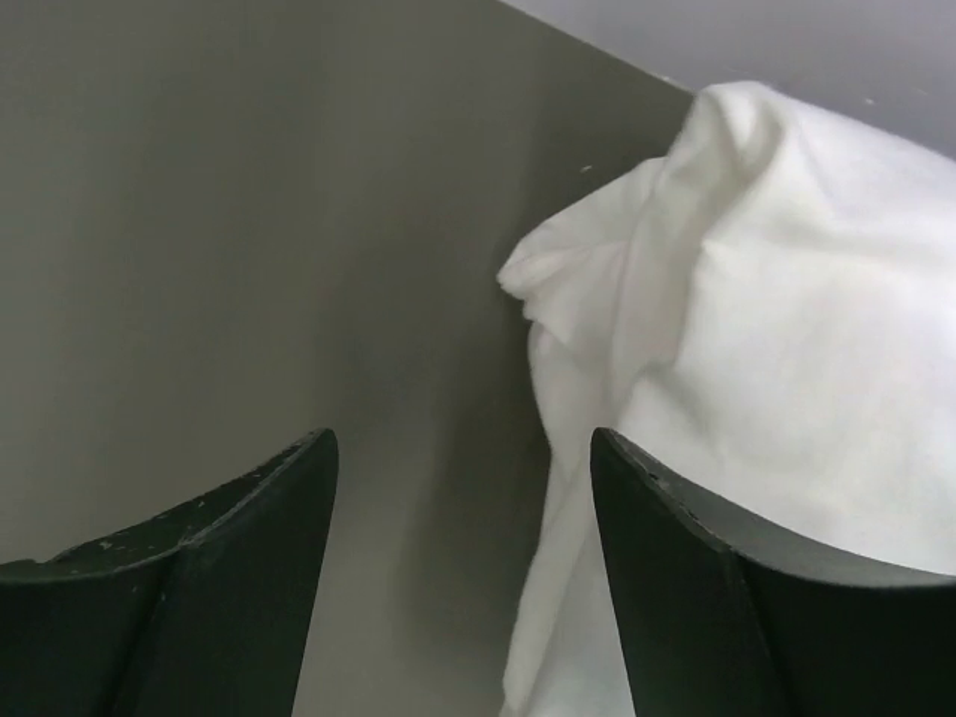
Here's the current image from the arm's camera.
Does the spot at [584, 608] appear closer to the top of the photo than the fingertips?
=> no
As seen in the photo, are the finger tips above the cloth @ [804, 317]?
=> no
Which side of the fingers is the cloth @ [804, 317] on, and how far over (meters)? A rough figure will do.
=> right by 0.09 meters
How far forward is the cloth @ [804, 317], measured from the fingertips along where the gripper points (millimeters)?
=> 28 millimeters
